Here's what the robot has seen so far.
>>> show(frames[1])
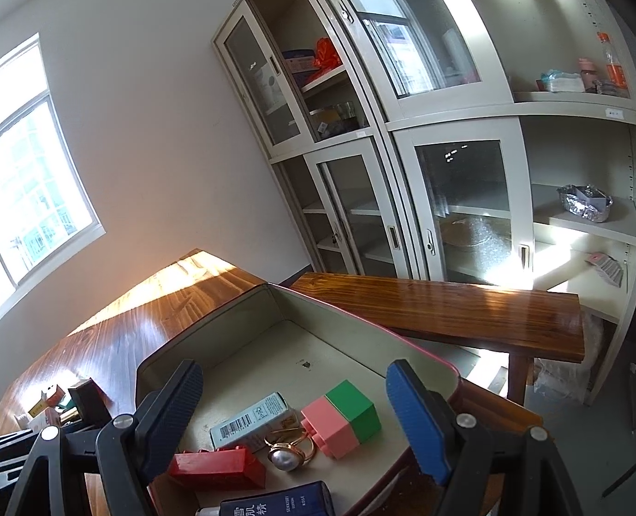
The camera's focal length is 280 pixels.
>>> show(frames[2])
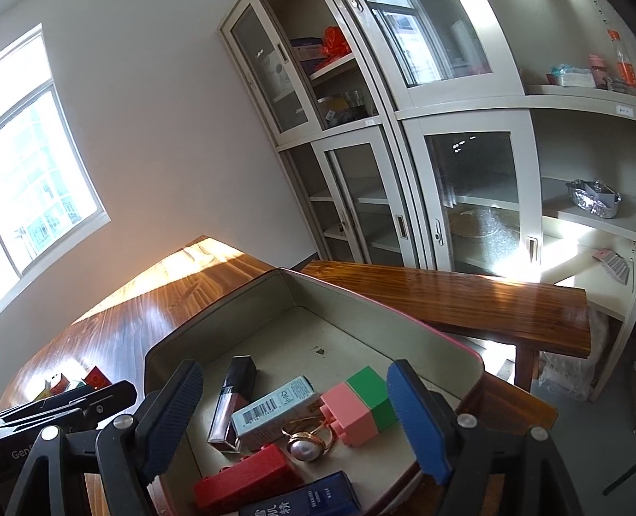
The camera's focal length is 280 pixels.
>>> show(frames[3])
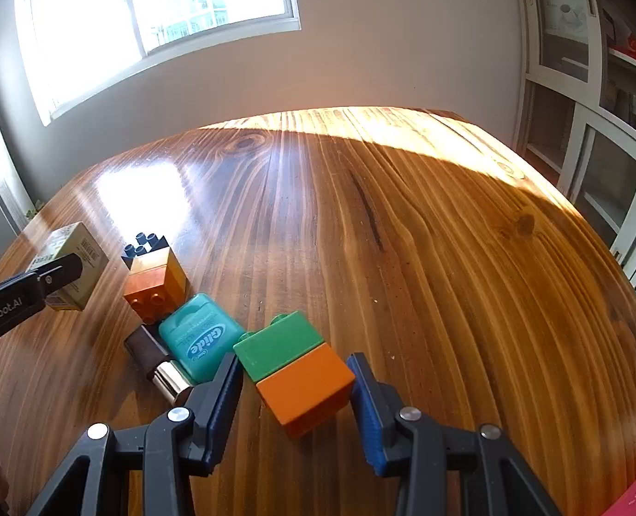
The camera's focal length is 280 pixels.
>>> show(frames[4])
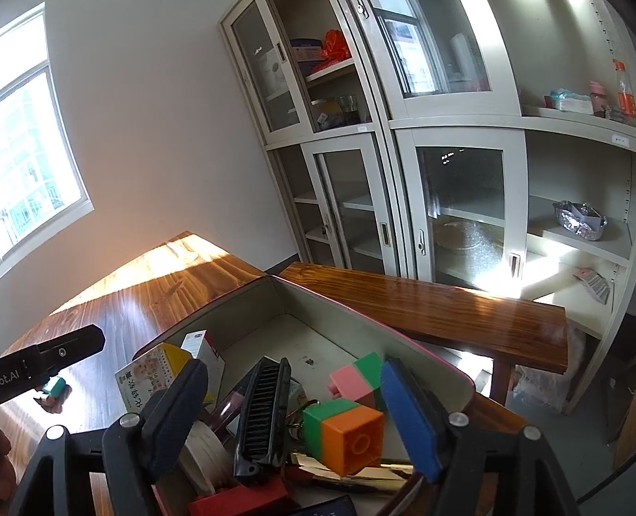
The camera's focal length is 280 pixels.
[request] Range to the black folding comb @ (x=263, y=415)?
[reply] about 15.6cm
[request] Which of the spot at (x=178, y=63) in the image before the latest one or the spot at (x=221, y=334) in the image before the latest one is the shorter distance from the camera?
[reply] the spot at (x=221, y=334) in the image before the latest one
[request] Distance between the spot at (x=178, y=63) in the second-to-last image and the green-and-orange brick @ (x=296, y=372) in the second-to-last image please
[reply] about 122.2cm
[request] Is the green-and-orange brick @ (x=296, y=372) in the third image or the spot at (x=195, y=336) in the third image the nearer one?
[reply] the green-and-orange brick @ (x=296, y=372) in the third image
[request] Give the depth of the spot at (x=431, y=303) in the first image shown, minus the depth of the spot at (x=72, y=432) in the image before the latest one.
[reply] 65.5cm
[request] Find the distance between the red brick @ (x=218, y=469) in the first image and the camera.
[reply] about 13.5cm
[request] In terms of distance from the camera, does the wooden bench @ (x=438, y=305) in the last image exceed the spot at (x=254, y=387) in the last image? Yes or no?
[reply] yes
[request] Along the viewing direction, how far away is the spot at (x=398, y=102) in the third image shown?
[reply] about 98.7cm
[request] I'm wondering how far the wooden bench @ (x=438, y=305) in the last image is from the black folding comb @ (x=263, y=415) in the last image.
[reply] about 68.3cm
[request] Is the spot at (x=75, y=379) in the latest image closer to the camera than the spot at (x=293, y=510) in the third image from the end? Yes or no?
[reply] no
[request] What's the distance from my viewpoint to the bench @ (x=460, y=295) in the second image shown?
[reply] about 70.7cm
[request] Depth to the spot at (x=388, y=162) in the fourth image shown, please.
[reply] about 92.4cm
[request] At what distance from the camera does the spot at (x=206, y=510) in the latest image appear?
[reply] about 10.6cm
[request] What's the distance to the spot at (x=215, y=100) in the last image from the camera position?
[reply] about 128.3cm
